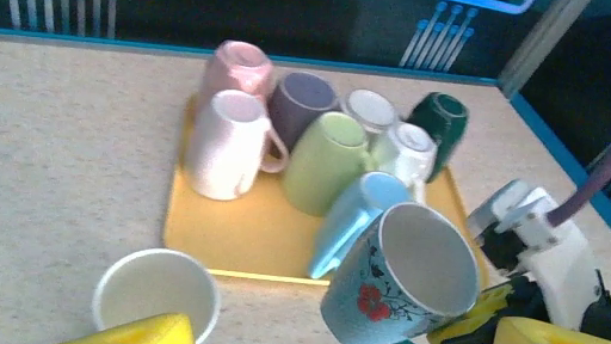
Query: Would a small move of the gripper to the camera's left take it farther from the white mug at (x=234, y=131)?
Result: no
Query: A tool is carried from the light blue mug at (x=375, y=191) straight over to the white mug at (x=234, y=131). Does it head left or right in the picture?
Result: left
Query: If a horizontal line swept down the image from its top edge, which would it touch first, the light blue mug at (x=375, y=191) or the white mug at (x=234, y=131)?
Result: the white mug
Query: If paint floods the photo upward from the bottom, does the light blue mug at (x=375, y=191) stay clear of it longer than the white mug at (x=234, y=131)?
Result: no
